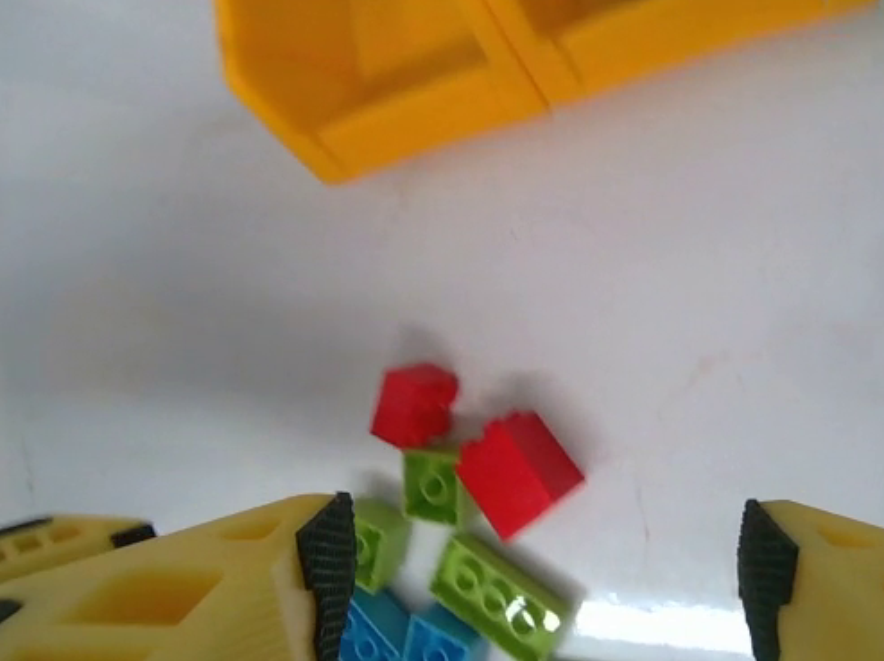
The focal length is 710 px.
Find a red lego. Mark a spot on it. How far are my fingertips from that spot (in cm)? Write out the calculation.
Where the fingertips would meet: pixel (548, 529), depth ≈ 9.4 cm
Red lego: pixel (515, 470), depth ≈ 28.4 cm
Ahead = object depth - fingertip depth = 28.4 - 9.4 = 19.0 cm
Right of the fingertips ≈ -1.0 cm
Down from the fingertips ≈ 4.4 cm
Distance = √(ahead² + right² + down²) = √(19.0² + (-1.0)² + 4.4²) = 19.5 cm
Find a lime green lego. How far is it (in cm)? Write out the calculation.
Pixel: (479, 586)
Opposite edges: (439, 561), (556, 642)
Span in pixels = √((556 - 439)² + (642 - 561)²) = 142 px
Physical span ≈ 6.4 cm
Distance from the camera = focal length · physical span / span in pixels = 710 · 6.4 / 142 = 32.0 cm
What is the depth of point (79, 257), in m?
0.467
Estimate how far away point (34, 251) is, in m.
0.492
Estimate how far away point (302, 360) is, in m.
0.377
